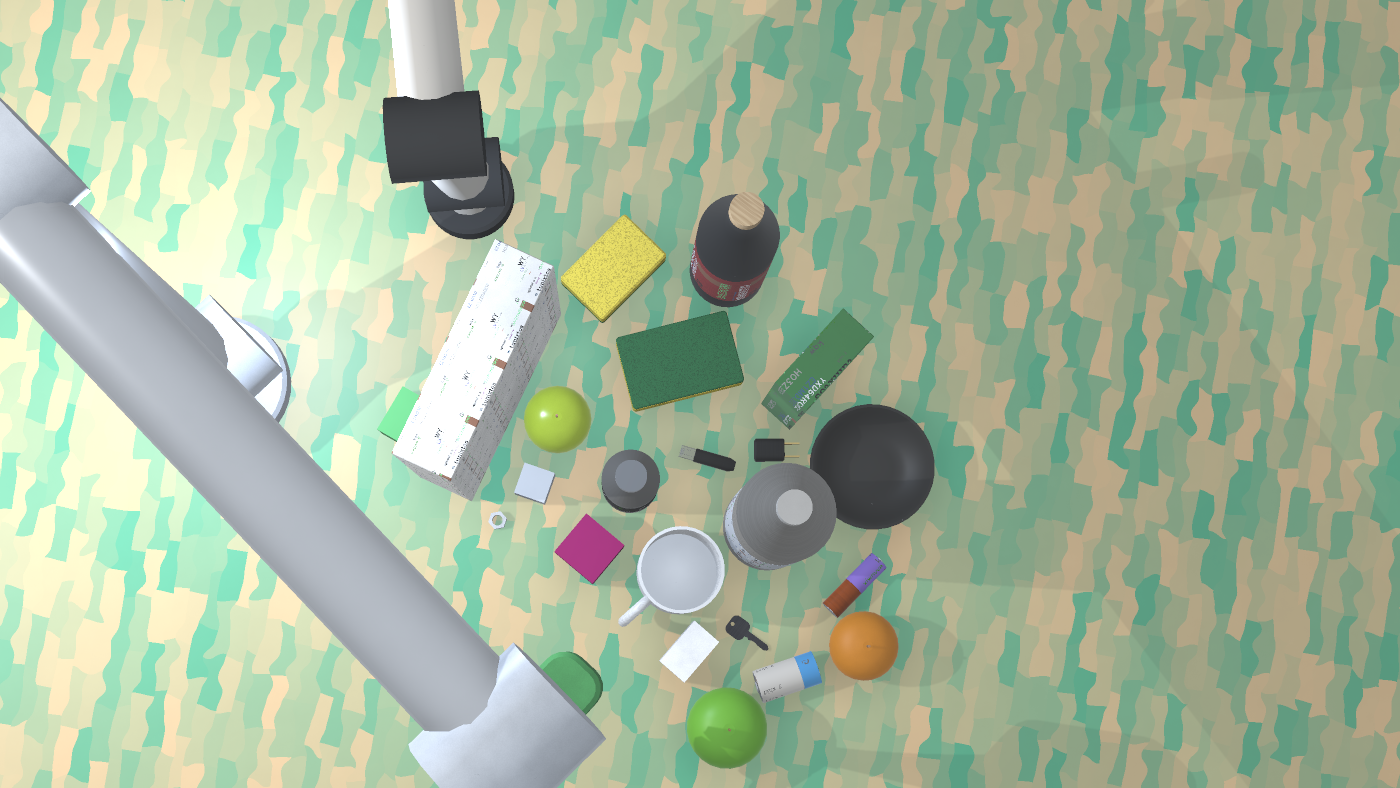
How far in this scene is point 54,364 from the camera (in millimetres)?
2031

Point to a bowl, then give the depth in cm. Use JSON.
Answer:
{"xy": [874, 465], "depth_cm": 205.1}

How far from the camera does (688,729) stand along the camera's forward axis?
1.97 meters

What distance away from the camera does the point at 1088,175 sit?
82.65 inches

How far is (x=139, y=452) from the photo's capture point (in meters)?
2.02

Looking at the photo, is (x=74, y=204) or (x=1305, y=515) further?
(x=1305, y=515)

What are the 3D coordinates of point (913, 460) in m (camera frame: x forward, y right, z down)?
(2.045, 0.213, 0.066)

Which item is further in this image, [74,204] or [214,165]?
[214,165]

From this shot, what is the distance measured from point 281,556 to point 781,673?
0.65 metres

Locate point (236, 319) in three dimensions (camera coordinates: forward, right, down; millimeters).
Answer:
(2011, -454, -73)

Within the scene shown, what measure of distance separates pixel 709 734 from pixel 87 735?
60.4 cm

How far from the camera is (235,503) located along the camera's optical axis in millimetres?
1490

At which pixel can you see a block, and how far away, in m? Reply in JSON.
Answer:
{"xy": [689, 651], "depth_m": 1.992}

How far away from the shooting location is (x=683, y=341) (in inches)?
79.97

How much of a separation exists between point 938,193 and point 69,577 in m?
0.94

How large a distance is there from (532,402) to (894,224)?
1.351 ft

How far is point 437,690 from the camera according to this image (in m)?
1.49

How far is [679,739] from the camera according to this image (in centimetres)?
201.5

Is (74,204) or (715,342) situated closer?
(74,204)
